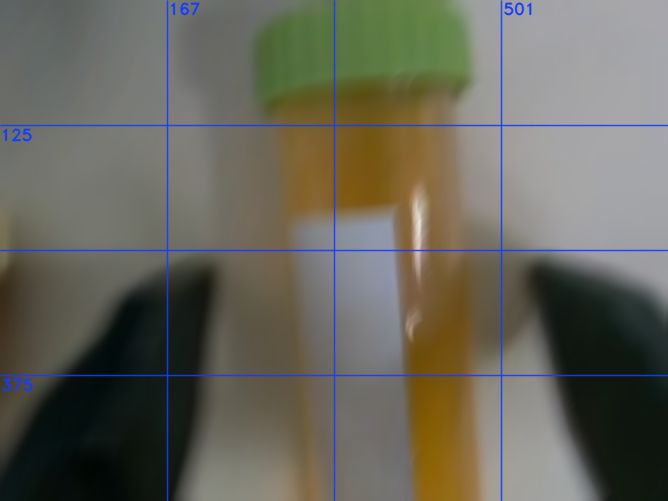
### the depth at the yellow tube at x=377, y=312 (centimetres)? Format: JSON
{"result_cm": 8.5}

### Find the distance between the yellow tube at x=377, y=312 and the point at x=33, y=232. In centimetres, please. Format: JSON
{"result_cm": 7.2}

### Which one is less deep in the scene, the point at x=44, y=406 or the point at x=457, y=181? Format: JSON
{"result": "point at x=44, y=406"}

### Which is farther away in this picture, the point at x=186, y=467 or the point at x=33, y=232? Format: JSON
{"result": "point at x=33, y=232"}

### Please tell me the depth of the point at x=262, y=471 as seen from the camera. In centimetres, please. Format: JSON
{"result_cm": 9.9}

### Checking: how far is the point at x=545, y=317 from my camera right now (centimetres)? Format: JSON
{"result_cm": 9.6}

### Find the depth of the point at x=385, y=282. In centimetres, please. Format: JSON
{"result_cm": 8.4}

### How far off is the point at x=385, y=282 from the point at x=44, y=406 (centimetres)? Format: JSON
{"result_cm": 4.7}

